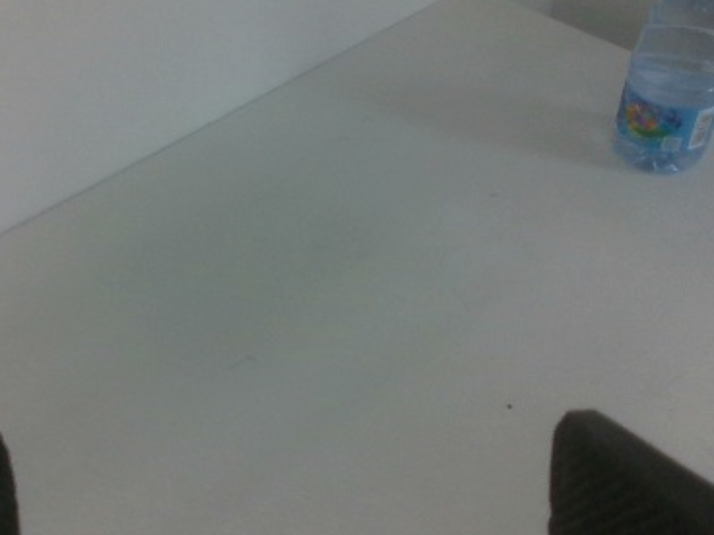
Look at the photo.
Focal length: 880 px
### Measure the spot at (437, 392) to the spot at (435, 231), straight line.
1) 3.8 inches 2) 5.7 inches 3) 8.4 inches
2

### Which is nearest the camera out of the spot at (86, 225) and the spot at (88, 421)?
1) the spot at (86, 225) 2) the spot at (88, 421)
2

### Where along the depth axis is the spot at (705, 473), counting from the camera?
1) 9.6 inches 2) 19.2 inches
2

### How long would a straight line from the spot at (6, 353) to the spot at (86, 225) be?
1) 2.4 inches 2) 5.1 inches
2

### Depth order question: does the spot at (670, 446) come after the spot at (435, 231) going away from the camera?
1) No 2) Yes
1

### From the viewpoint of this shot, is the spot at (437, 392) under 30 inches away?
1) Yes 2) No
1

